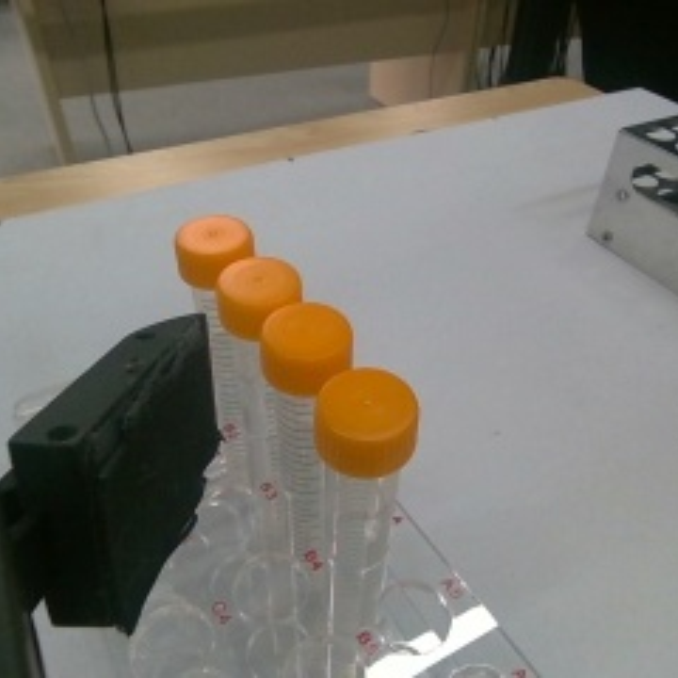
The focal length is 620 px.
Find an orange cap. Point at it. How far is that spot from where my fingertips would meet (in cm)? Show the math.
Where the fingertips would meet: at (443, 349), depth ≈ 11.2 cm
Orange cap: at (365, 405), depth ≈ 12.1 cm
Ahead = object depth - fingertip depth = 12.1 - 11.2 = 0.9 cm
Right of the fingertips ≈ -1.4 cm
Down from the fingertips ≈ 1.1 cm
Straight-line distance = √(ahead² + right² + down²) = √(0.9² + (-1.4)² + 1.1²) = 2.0 cm
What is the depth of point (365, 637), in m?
0.14
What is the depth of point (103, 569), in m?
0.07
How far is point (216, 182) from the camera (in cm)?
43.1
